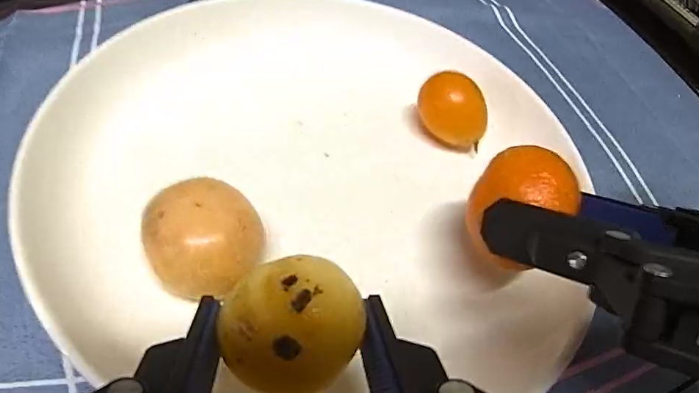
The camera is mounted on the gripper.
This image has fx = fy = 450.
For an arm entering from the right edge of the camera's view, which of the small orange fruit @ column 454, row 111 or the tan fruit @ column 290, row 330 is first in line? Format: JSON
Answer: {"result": "the small orange fruit"}
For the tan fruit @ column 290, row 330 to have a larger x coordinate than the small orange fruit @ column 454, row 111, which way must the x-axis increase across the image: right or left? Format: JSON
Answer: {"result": "left"}
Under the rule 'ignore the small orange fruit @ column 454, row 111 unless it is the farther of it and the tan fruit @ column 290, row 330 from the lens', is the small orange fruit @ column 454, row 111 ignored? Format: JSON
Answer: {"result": "no"}
